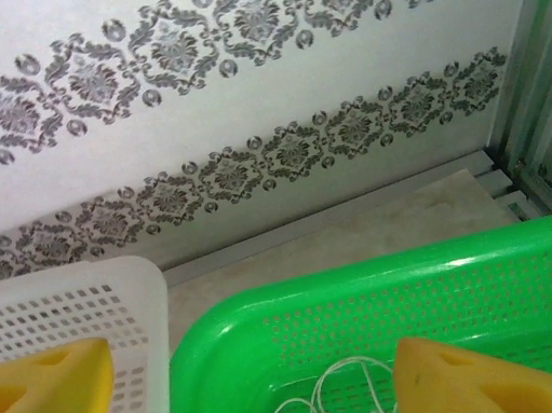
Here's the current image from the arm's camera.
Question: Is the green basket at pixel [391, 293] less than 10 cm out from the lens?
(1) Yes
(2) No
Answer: 2

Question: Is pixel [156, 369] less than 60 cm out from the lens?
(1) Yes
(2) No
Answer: 1

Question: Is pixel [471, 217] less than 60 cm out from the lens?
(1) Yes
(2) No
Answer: 1

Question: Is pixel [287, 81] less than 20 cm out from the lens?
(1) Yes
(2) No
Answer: 2

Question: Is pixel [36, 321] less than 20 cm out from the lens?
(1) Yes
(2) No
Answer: 2

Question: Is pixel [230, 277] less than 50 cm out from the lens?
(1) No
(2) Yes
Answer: 2

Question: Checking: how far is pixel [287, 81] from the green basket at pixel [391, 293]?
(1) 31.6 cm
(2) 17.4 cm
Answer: 2

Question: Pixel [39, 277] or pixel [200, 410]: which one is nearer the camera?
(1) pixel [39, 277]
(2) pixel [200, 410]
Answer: 2

